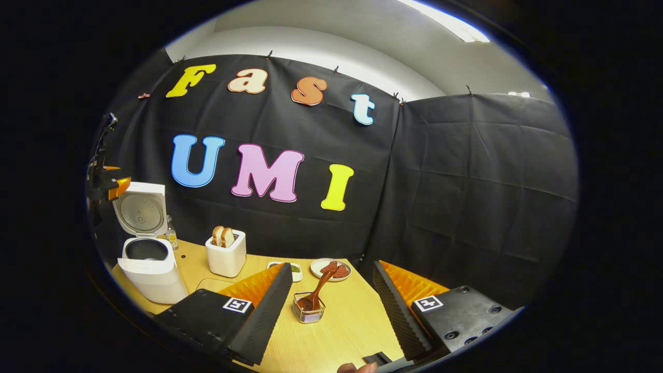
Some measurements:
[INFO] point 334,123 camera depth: 96.4 centimetres
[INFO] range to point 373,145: 107.6 centimetres
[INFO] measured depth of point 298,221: 93.0 centimetres
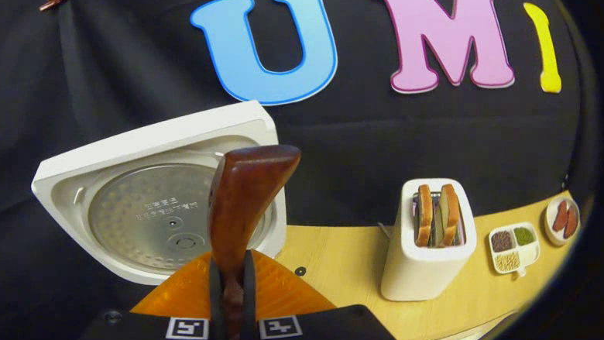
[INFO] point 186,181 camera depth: 20.4 centimetres
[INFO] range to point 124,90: 48.1 centimetres
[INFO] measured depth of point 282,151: 9.5 centimetres
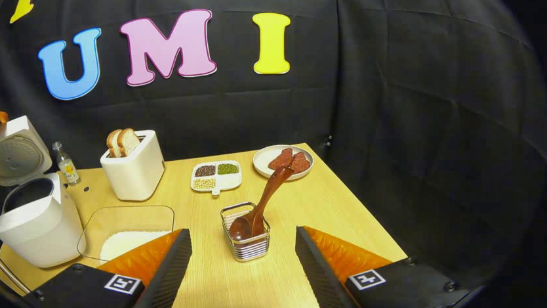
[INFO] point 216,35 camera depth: 66.5 centimetres
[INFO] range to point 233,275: 34.7 centimetres
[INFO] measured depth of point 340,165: 106.8 centimetres
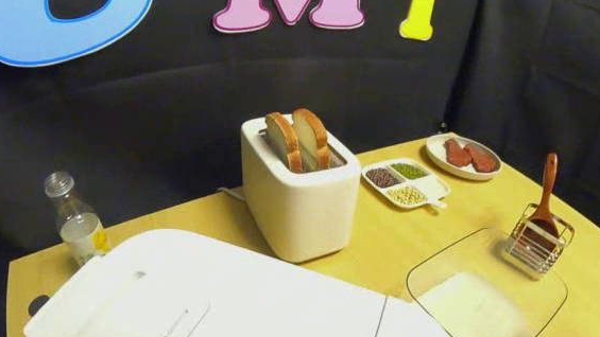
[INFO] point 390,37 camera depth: 75.1 centimetres
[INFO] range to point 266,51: 61.4 centimetres
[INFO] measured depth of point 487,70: 83.6 centimetres
